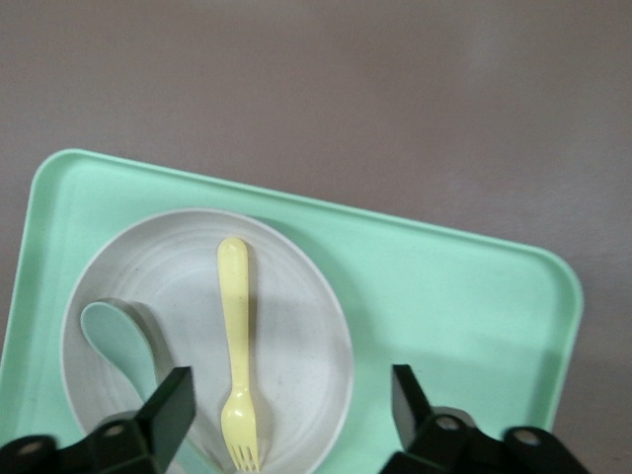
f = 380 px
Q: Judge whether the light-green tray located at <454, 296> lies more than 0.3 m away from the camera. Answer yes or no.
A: No.
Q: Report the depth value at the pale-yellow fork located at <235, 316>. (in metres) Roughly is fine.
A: Relative to the camera, the pale-yellow fork located at <235, 316> sits at a depth of 0.26 m.
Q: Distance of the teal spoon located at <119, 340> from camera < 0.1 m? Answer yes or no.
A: No.
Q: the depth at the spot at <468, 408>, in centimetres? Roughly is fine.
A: The distance from the camera to the spot at <468, 408> is 25 cm.
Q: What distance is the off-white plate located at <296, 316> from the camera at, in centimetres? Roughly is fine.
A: The off-white plate located at <296, 316> is at a depth of 26 cm.
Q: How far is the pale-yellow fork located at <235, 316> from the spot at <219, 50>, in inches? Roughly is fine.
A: The pale-yellow fork located at <235, 316> and the spot at <219, 50> sit about 7 in from each other.
